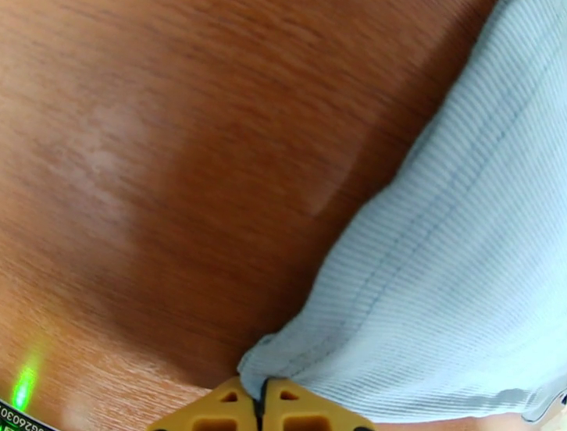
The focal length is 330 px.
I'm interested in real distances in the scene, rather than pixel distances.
Q: How much distance lies between point (437, 311) and point (304, 51), point to point? Tell me briefly.
A: Estimated: 7cm.
Q: Would you say point (437, 311) lies more than 3.7cm from where the camera is? (Y/N)
A: Y
Q: depth of point (180, 129)
Tell me briefly.
A: Its depth is about 5cm.
Q: I'd like the distance from the camera to point (304, 51). Tell me briefly.
A: Roughly 5cm.
Q: Let me know the depth of point (11, 281). Tell me briefly.
A: The camera is 6cm from point (11, 281).
Q: What's the camera depth reading for point (52, 237)? Tell me briefly.
A: Around 6cm.
